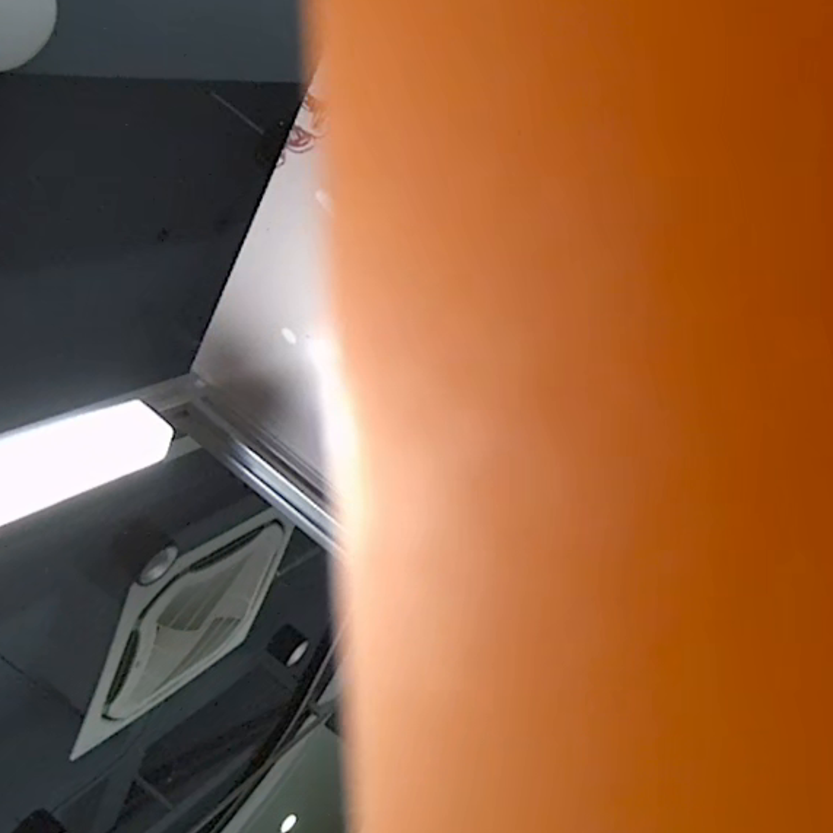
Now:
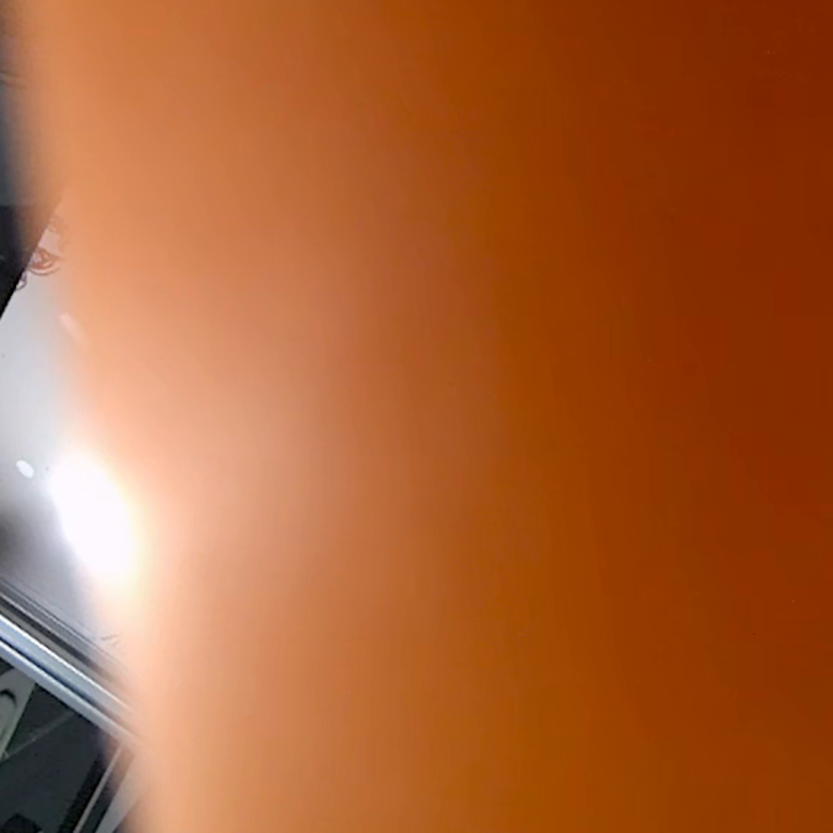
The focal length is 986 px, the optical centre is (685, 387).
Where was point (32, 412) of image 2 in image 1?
[293, 282]
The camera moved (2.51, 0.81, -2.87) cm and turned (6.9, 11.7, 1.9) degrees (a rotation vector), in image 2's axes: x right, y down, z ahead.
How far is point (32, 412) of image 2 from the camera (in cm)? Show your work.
Match in image 1: (293, 282)
Lens distortion: small
With the camera's turn undone = (293, 282) rotated by (-6.9, -11.7, -1.9) degrees = (36, 414)
Disparity in x = 36 - 32 = 4 px, too small to triangulate
Estimated depth ≈ 80.5 cm
